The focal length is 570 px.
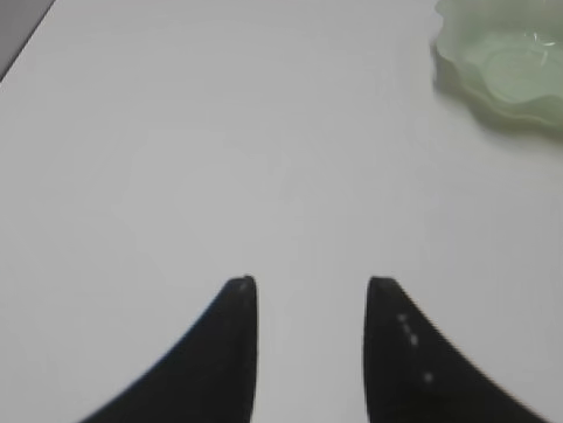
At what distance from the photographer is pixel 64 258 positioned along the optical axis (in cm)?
41.2

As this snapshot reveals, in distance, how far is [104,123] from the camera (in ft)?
1.630

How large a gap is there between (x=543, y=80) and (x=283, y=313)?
361 mm

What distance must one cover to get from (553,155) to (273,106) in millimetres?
248

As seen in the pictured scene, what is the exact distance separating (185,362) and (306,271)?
0.327 meters

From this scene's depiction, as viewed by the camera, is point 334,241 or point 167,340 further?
point 334,241

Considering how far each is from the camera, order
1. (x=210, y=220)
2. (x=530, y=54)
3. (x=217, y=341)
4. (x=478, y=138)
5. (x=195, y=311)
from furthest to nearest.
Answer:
(x=530, y=54), (x=478, y=138), (x=210, y=220), (x=195, y=311), (x=217, y=341)

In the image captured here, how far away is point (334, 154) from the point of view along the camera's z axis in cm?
48.2

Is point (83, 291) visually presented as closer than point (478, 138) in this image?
Yes

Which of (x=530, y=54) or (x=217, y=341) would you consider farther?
(x=530, y=54)

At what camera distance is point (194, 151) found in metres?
0.480

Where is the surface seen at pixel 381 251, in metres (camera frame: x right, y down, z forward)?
(0.073, 0.029, 0.423)

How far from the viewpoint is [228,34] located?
584 millimetres

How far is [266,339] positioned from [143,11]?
15.67 inches

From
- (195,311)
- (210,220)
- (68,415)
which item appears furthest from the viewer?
(210,220)

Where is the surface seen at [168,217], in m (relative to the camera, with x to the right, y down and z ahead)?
(-0.085, 0.005, 0.437)

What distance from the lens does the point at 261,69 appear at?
1.807 feet

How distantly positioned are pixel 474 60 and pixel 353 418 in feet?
1.259

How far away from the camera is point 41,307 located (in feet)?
1.275

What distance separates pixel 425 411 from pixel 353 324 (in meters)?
0.318

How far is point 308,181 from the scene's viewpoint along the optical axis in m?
0.463

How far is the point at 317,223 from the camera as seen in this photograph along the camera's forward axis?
437mm

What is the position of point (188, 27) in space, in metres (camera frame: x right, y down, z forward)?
(-0.097, -0.192, 0.591)
